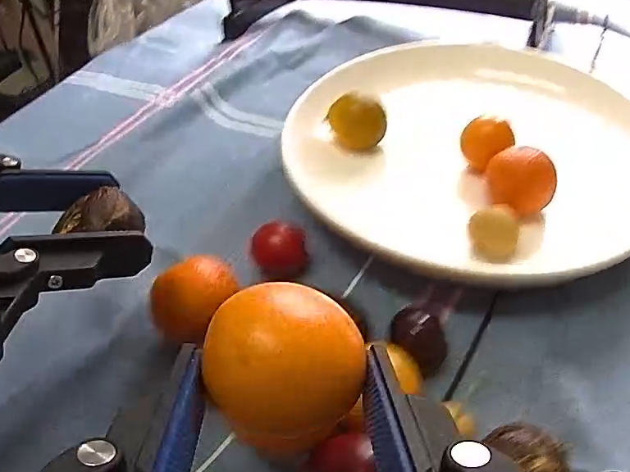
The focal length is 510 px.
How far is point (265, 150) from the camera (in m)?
0.360
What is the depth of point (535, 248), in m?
0.248
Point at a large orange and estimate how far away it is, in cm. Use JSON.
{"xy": [284, 351], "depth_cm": 10.7}
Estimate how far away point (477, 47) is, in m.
0.377
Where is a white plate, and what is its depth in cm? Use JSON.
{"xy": [407, 196], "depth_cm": 29.7}
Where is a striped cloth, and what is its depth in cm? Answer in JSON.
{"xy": [617, 359], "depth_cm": 19.6}
